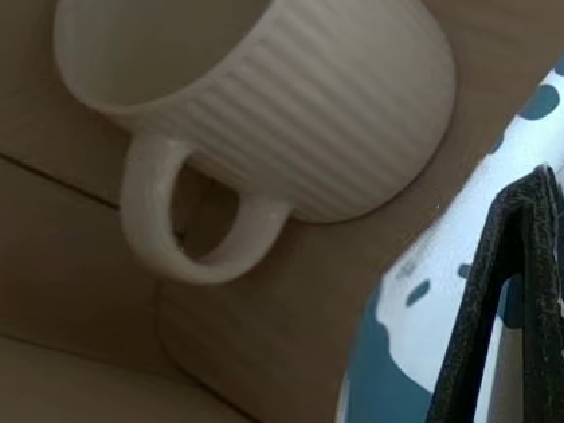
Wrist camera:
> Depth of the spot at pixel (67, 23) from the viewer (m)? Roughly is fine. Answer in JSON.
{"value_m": 0.28}
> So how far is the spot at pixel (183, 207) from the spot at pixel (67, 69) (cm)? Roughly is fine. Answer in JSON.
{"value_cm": 9}
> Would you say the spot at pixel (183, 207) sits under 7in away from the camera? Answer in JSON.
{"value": false}
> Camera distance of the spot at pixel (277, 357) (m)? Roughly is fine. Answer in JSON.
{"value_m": 0.31}
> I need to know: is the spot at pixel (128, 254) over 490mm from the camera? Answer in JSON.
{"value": false}
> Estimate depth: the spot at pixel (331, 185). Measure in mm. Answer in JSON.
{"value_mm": 281}
